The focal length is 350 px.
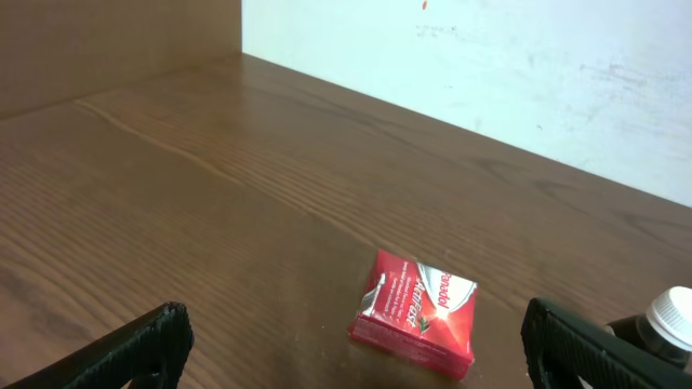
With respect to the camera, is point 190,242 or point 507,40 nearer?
point 190,242

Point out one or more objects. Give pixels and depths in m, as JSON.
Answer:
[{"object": "red box", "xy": [416, 311], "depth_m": 0.250}, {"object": "white cap", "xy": [661, 326], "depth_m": 0.192}]

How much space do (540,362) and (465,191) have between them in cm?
37.2

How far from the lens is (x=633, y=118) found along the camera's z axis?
0.48 metres

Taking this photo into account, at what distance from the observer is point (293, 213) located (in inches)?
14.29

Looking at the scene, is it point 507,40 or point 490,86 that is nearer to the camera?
point 507,40

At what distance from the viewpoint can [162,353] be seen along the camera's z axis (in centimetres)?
8.2

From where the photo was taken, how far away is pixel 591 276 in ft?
1.18

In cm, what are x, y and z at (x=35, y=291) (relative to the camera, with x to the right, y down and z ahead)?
(-22.9, 7.0, 25.3)

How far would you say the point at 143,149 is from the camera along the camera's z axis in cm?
40.9

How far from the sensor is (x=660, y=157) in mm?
486

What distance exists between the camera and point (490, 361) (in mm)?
266

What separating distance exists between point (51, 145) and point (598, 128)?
0.70 meters

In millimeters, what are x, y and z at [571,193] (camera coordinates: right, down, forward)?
(306, -1, 480)

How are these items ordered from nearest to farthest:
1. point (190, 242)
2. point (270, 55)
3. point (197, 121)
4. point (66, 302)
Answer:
point (66, 302)
point (190, 242)
point (197, 121)
point (270, 55)

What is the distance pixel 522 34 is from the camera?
48.7 centimetres

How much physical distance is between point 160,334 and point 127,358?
0.039 ft

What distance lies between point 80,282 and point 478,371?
30.7 centimetres
